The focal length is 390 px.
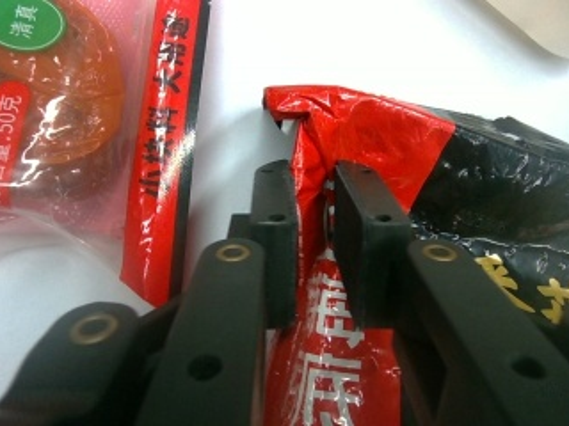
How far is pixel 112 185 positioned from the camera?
3.69 inches

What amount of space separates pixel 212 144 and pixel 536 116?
124mm

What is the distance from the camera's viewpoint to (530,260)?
116 mm

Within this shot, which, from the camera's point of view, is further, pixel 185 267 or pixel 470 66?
pixel 470 66

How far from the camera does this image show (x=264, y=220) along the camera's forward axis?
0.07 m

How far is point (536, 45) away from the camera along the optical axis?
6.11 inches

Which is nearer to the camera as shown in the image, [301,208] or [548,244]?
[301,208]

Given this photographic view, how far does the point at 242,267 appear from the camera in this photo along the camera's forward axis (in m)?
0.07

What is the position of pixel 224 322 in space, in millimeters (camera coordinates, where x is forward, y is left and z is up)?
(55, 9, -16)

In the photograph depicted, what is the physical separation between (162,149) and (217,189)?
0.02 m

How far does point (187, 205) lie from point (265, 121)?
0.04 metres

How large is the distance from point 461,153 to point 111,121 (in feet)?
0.29

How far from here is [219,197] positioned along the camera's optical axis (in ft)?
0.37

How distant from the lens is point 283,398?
0.289 ft

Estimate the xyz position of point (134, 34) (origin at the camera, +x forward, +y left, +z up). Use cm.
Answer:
(10.4, 4.1, 4.8)

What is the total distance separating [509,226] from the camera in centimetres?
11.3

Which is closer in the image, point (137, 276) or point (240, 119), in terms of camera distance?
point (137, 276)

